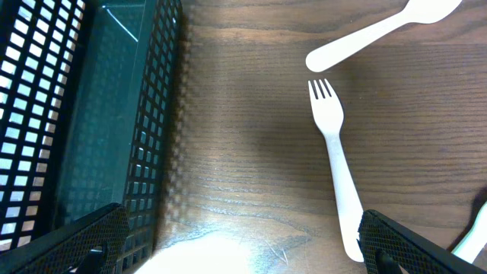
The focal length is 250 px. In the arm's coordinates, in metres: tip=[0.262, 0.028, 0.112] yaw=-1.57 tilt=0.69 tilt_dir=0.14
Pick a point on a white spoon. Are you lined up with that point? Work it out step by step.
White spoon: pixel (424, 11)
Going straight down, the gripper lands at: (257, 212)
Error right in the image ≈ 0.162 m
Error up in the image ≈ 0.186 m
Image right, in the arm's axes = (cos(yaw), sin(yaw)) = (cos(-1.57), sin(-1.57)) = (0.001, -1.000)
Image up, in the arm's axes = (-sin(yaw), cos(yaw)) = (1.000, 0.001)
Move = error right * image right + error up * image up = 0.162 * (0.001, -1.000) + 0.186 * (1.000, 0.001) = (0.186, -0.162) m
Goal = tip + move = (0.262, 0.028) + (0.186, -0.162) = (0.448, -0.134) m
Length of the move = sqrt(0.186^2 + (-0.162)^2) = 0.247 m
Lined up (within 0.02 m)? 0.247 >= 0.02, so no
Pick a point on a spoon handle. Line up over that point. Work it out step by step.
Spoon handle: pixel (337, 50)
Going straight down, the gripper lands at: (257, 212)
Error right in the image ≈ 0.078 m
Error up in the image ≈ 0.150 m
Image right, in the arm's axes = (cos(yaw), sin(yaw)) = (cos(-1.57), sin(-1.57)) = (0.001, -1.000)
Image up, in the arm's axes = (-sin(yaw), cos(yaw)) = (1.000, 0.001)
Move = error right * image right + error up * image up = 0.078 * (0.001, -1.000) + 0.150 * (1.000, 0.001) = (0.150, -0.078) m
Goal = tip + move = (0.262, 0.028) + (0.150, -0.078) = (0.412, -0.050) m
Length of the move = sqrt(0.150^2 + (-0.078)^2) = 0.169 m
Lined up before moving (within 0.02 m)? 0.169 >= 0.02, so no
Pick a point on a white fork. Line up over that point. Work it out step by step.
White fork: pixel (325, 102)
Going straight down, the gripper lands at: (257, 212)
Error right in the image ≈ 0.062 m
Error up in the image ≈ 0.095 m
Image right, in the arm's axes = (cos(yaw), sin(yaw)) = (cos(-1.57), sin(-1.57)) = (0.001, -1.000)
Image up, in the arm's axes = (-sin(yaw), cos(yaw)) = (1.000, 0.001)
Move = error right * image right + error up * image up = 0.062 * (0.001, -1.000) + 0.095 * (1.000, 0.001) = (0.095, -0.062) m
Goal = tip + move = (0.262, 0.028) + (0.095, -0.062) = (0.357, -0.034) m
Length of the move = sqrt(0.095^2 + (-0.062)^2) = 0.113 m
Lined up before moving (within 0.02 m)? 0.113 >= 0.02, so no
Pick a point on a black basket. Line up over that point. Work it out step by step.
Black basket: pixel (88, 50)
Going straight down, the gripper lands at: (257, 212)
Error right in the image ≈ -0.180 m
Error up in the image ≈ 0.163 m
Image right, in the arm's axes = (cos(yaw), sin(yaw)) = (cos(-1.57), sin(-1.57)) = (0.001, -1.000)
Image up, in the arm's axes = (-sin(yaw), cos(yaw)) = (1.000, 0.001)
Move = error right * image right + error up * image up = -0.180 * (0.001, -1.000) + 0.163 * (1.000, 0.001) = (0.163, 0.180) m
Goal = tip + move = (0.262, 0.028) + (0.163, 0.180) = (0.425, 0.208) m
Length of the move = sqrt(0.163^2 + 0.180^2) = 0.243 m
Lined up before moving (within 0.02 m)? 0.243 >= 0.02, so no
